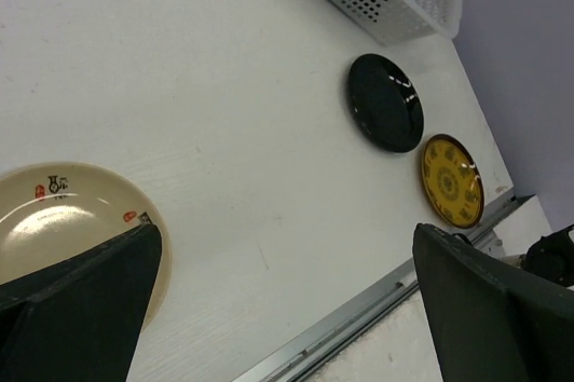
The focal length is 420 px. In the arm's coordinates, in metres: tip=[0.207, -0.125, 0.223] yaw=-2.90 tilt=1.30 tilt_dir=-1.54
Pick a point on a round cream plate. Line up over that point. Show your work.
Round cream plate: at (43, 215)
Where the gripper would land: (112, 289)
Offset right in the image ~ -0.057 m
Offset up in the image ~ 0.050 m
Image right, in the arm's axes = (cos(yaw), sin(yaw)) = (cos(-2.90), sin(-2.90)) = (-0.971, -0.239)
Image up, in the arm's axes = (-sin(yaw), cos(yaw)) = (0.239, -0.971)
Move = offset right * image right + offset up * image up = -0.057 * (-0.971, -0.239) + 0.050 * (0.239, -0.971) = (0.067, -0.035) m
Target = tip + move = (0.207, -0.125) + (0.067, -0.035) = (0.274, -0.160) m
Distance to move = sqrt(0.067**2 + (-0.035)**2) = 0.076 m
Lined up before the move (within 0.02 m)? 0.076 >= 0.02, so no
